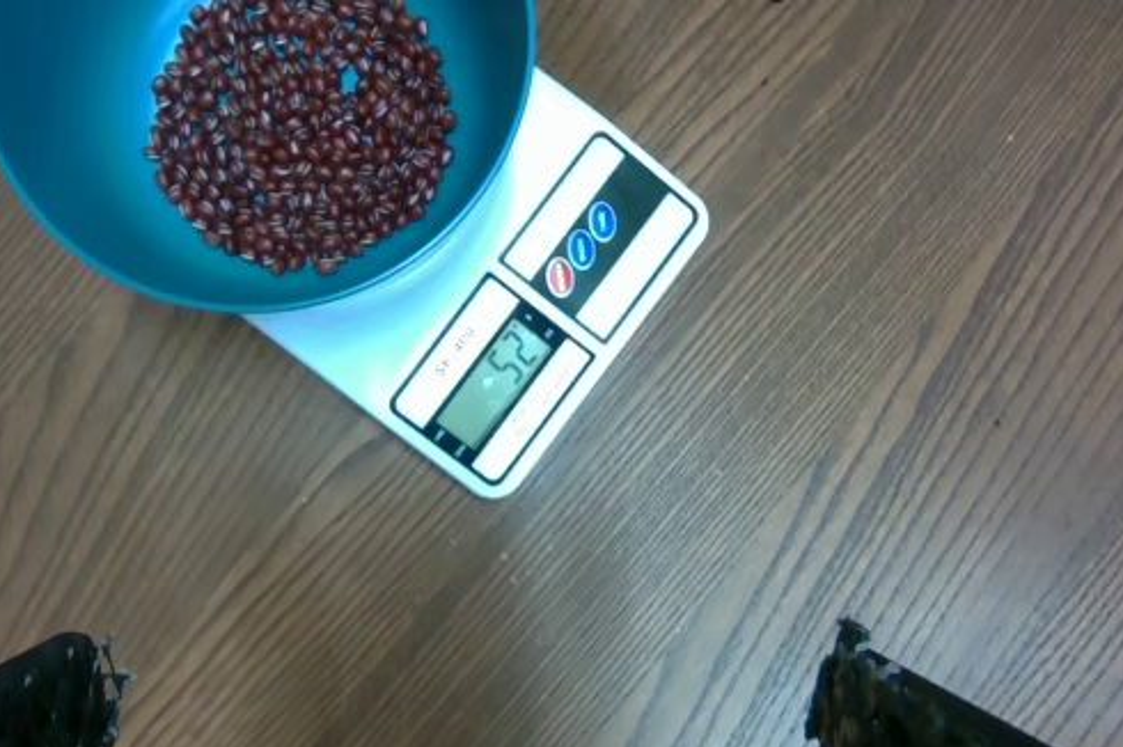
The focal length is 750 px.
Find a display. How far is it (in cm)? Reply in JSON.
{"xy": [509, 365], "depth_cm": 30.0}
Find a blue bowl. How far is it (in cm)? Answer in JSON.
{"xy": [67, 56], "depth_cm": 25.2}
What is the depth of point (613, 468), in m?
0.32
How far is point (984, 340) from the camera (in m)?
0.32
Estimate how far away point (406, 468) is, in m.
0.32
